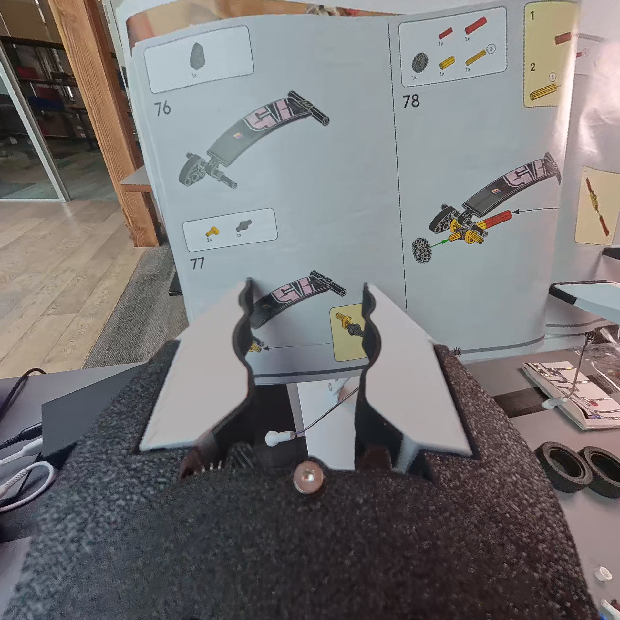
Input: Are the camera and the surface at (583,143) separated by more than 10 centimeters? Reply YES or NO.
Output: YES
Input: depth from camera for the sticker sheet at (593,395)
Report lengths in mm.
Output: 357 millimeters
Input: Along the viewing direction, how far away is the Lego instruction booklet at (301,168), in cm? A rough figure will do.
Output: 14 centimeters
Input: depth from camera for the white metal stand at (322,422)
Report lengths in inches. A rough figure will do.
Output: 12 inches
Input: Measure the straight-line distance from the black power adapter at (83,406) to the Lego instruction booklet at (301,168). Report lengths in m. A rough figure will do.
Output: 0.33 meters
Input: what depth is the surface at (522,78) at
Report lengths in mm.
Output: 140 millimeters
